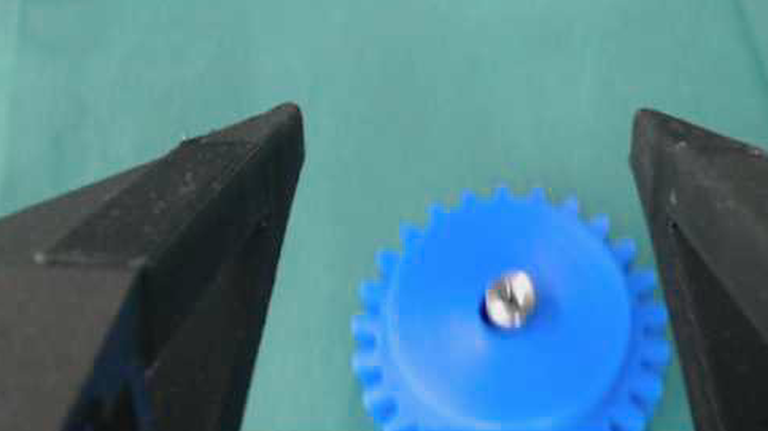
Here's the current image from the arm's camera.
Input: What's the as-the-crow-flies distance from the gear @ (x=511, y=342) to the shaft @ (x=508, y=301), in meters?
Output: about 0.010 m
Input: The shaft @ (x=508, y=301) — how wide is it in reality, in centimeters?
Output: about 1.3 cm
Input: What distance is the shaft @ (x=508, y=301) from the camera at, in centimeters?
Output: about 23.8 cm
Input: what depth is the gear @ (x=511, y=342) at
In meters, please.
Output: about 0.241 m
